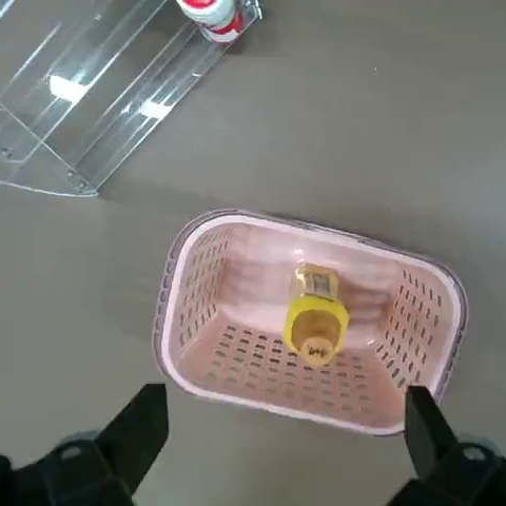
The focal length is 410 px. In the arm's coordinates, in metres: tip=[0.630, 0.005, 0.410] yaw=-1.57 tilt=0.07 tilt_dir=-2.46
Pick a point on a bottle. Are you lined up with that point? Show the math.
Bottle: pixel (316, 322)
Where the gripper would land: (297, 243)
Offset right in the picture ≈ 0.020 m
Offset up in the picture ≈ -0.049 m
Picture right, in the arm's axes = (cos(yaw), sin(yaw)) = (cos(-1.57), sin(-1.57)) = (0.001, -1.000)
Picture up, in the arm's axes = (-sin(yaw), cos(yaw)) = (1.000, 0.001)
Move = offset right × picture right + offset up × picture up = 0.020 × (0.001, -1.000) + (-0.049) × (1.000, 0.001) = (-0.049, -0.020) m
Goal = tip + move = (0.630, 0.005) + (-0.049, -0.020) = (0.581, -0.015) m
Length of the move = √((-0.049)² + (-0.020)²) = 0.053 m
Lined up (within 0.02 m)? 0.053 ≥ 0.02, so no
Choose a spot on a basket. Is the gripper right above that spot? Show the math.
Basket: pixel (192, 317)
Where the gripper would land: (297, 243)
Offset right in the picture ≈ -0.118 m
Offset up in the picture ≈ -0.069 m
Picture right, in the arm's axes = (cos(yaw), sin(yaw)) = (cos(-1.57), sin(-1.57)) = (0.001, -1.000)
Picture up, in the arm's axes = (-sin(yaw), cos(yaw)) = (1.000, 0.001)
Move = offset right × picture right + offset up × picture up = -0.118 × (0.001, -1.000) + (-0.069) × (1.000, 0.001) = (-0.069, 0.118) m
Goal = tip + move = (0.630, 0.005) + (-0.069, 0.118) = (0.561, 0.123) m
Length of the move = √((-0.069)² + 0.118²) = 0.137 m
Lined up (within 0.02 m)? 0.137 ≥ 0.02, so no
